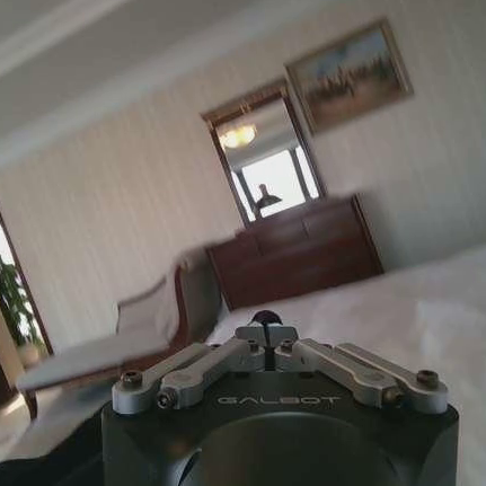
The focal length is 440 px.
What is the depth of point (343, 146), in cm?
336.1
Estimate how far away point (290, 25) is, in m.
3.356
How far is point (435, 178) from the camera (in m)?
3.211
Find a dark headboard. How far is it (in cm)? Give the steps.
Position in the image: (316, 246)
Opposite edges: (216, 271), (368, 232)
Size in pixels = sqrt((368 - 216)**2 + (271 - 232)**2) = 157 px
Real size ~ 111.2 cm
Distance = focal length * real size / size in pixels = 440 * 111.2 / 157 = 311.6 cm
